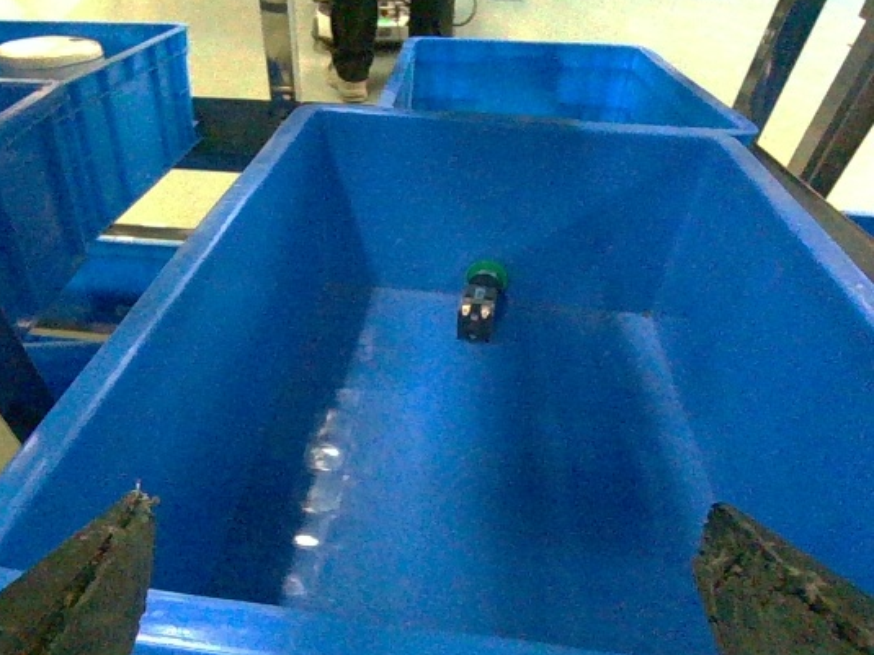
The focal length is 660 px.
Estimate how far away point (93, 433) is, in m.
0.247
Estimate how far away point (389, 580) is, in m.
0.397
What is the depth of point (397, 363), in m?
0.559
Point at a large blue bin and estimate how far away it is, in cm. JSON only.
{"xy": [592, 82], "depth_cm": 91.5}
